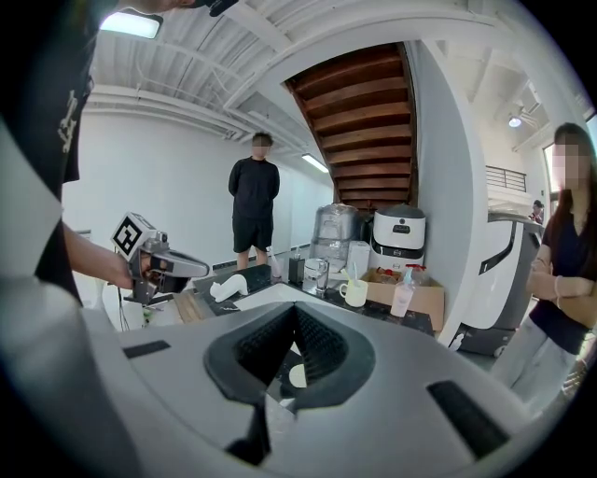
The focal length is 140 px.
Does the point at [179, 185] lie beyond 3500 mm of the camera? No.
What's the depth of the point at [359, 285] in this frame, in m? 0.542 m.
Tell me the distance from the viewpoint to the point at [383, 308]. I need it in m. 0.500 m.
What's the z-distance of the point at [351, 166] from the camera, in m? 2.032 m.
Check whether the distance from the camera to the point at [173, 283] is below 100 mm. No.
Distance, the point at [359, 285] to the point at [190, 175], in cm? 241.1 cm.
